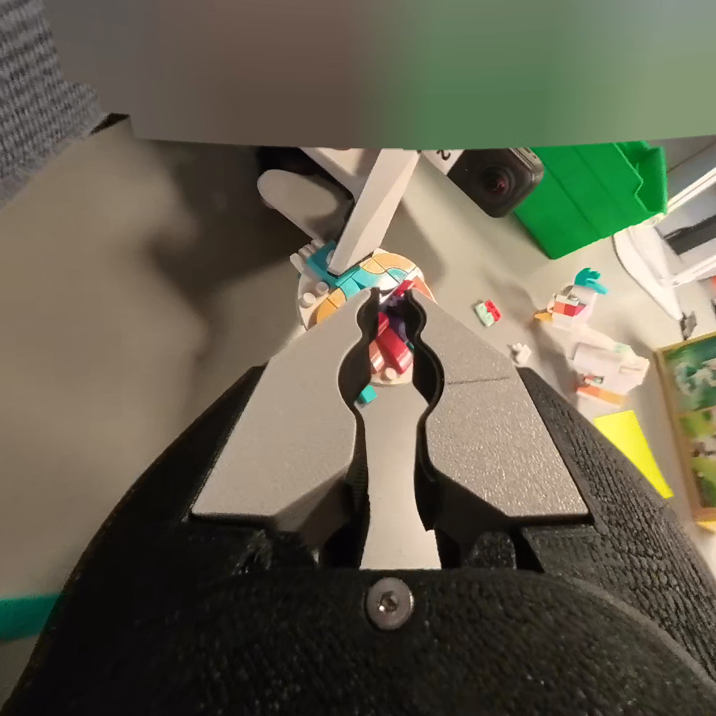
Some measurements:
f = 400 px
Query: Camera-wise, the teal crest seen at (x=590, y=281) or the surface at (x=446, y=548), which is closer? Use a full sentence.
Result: Measured from the camera, the closer of the teal crest seen at (x=590, y=281) and the surface at (x=446, y=548) is the surface at (x=446, y=548).
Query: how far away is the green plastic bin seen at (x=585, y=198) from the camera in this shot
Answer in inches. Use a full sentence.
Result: The z-distance from the camera to the green plastic bin seen at (x=585, y=198) is 12.7 in.
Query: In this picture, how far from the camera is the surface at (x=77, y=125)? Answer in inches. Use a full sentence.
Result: The surface at (x=77, y=125) lies at roughly 4.6 in from the camera.
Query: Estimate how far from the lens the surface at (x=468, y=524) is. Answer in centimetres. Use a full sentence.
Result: The surface at (x=468, y=524) has a depth from the camera of 7.0 cm.
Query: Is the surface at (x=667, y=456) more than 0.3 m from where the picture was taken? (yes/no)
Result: yes
